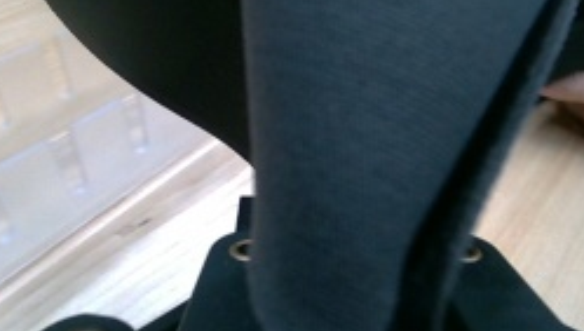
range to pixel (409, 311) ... 63 mm
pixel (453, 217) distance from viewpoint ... 61 mm
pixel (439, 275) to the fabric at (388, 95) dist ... 24 mm
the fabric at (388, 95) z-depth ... 55 mm
